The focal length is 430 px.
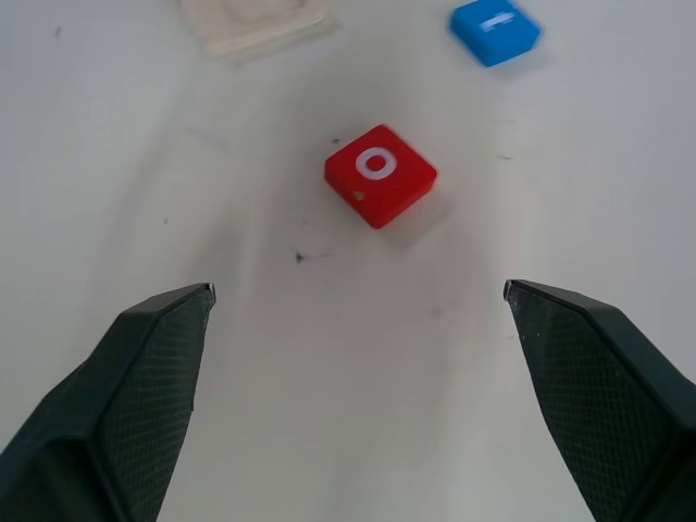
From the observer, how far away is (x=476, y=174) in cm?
17.8

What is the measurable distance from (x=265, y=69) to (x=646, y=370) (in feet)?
0.623

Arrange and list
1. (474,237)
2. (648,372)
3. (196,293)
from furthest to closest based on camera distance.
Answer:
(474,237), (196,293), (648,372)

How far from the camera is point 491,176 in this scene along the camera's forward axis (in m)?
0.177

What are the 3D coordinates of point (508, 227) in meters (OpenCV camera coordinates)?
(0.065, -0.013, 0.168)

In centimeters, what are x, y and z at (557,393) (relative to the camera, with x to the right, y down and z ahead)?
(4.1, 2.5, 8.1)

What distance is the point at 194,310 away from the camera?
9.2cm

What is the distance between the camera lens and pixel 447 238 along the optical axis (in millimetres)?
168

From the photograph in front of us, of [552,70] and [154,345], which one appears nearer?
[154,345]

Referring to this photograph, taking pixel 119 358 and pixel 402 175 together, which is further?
pixel 402 175

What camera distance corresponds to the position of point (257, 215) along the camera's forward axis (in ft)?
0.565

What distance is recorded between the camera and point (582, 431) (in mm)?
73

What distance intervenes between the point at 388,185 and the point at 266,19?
0.115 metres

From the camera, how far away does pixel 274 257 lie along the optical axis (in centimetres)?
16.6

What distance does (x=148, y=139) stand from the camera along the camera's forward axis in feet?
0.602

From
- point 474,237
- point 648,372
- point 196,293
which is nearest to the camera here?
point 648,372

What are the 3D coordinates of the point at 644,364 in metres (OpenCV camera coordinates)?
(0.045, 0.016, 0.064)

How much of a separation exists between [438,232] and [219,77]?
12.2 centimetres

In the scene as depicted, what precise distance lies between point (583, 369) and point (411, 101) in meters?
0.149

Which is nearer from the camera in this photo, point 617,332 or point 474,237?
point 617,332

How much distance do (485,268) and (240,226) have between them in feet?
0.315

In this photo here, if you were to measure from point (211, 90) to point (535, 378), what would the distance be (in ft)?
0.577

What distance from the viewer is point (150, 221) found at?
6.67 inches
